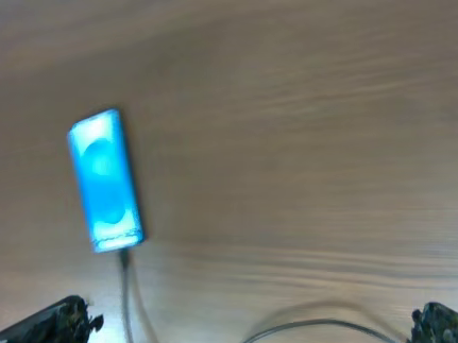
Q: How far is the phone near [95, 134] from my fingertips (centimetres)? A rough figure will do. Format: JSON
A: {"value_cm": 38}
